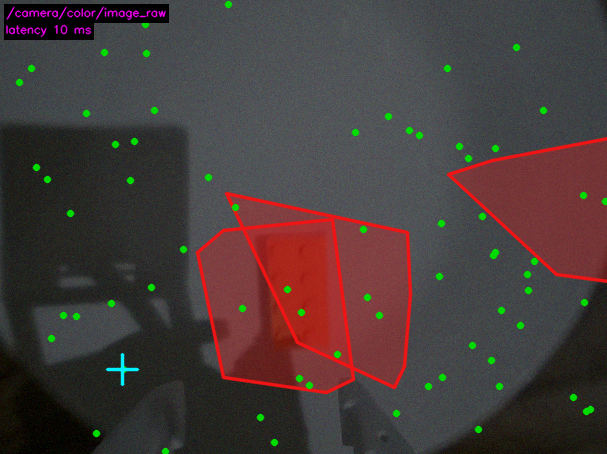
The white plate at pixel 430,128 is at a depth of 12.1 cm.
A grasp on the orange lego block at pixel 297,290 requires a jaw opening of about 1.8 cm.
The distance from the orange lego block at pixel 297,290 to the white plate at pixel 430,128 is 6.6 cm.
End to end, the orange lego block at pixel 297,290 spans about 3.5 cm.
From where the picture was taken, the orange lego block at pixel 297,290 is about 11.7 cm away.
